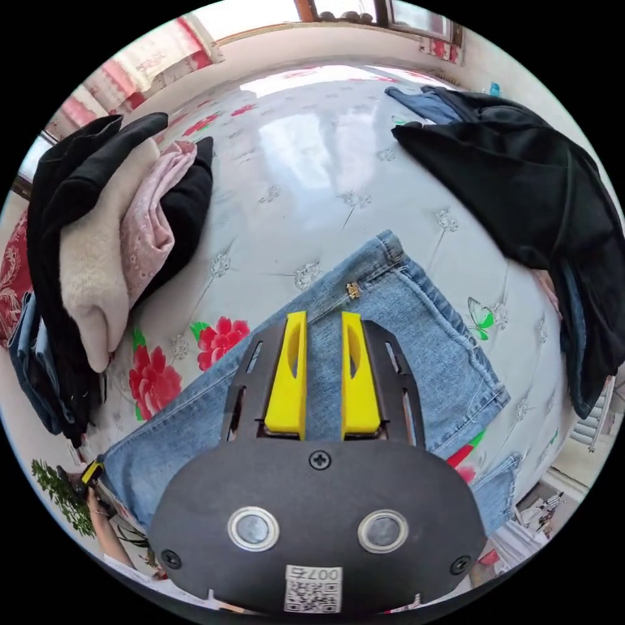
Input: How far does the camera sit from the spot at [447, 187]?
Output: 22.5 centimeters
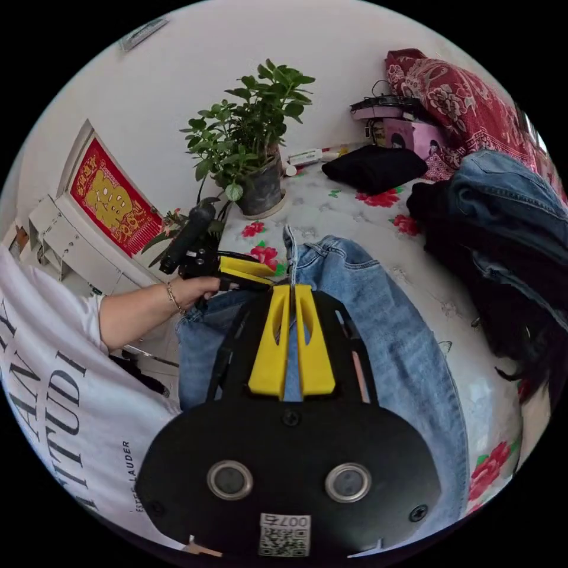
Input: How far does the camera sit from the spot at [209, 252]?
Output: 24.4 centimeters
